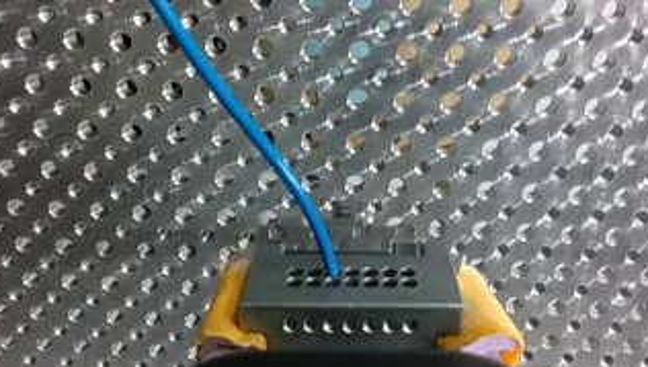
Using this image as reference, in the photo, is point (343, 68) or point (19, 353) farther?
point (19, 353)

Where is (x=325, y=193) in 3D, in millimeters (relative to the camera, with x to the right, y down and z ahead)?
(0, 5, 286)

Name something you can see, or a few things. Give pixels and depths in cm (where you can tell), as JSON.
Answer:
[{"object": "grey connector", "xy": [351, 292]}, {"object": "perforated table", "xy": [571, 140], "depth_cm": 26.7}, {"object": "blue cable", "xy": [214, 78]}]

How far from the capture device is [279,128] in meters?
0.275

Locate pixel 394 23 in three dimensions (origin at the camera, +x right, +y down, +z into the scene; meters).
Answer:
(0.029, -0.066, 0.254)

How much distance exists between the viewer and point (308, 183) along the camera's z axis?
0.285 m

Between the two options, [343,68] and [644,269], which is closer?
[343,68]

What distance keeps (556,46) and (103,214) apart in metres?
0.218

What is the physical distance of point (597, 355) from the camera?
0.308 meters

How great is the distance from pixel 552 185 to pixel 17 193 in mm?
249

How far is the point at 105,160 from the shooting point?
28.7 cm

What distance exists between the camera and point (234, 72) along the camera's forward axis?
0.268 metres

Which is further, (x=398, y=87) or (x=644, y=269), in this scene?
(x=644, y=269)

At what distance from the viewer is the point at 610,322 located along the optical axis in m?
0.301

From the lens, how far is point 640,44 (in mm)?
249

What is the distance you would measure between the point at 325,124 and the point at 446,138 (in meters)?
0.054

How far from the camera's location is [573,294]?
0.970 feet

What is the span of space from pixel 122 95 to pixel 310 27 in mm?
89
